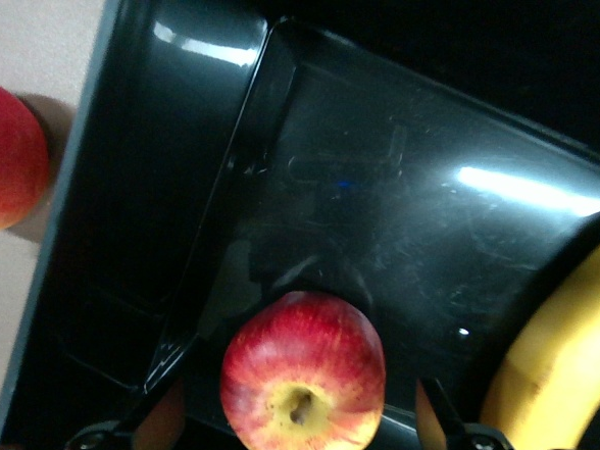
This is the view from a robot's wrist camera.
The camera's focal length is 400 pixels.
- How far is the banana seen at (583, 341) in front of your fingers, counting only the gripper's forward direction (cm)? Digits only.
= 0.7
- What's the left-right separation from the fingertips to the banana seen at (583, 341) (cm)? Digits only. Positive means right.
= 12.2
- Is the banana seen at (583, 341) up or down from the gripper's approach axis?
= up
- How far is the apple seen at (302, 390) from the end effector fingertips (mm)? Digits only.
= 17
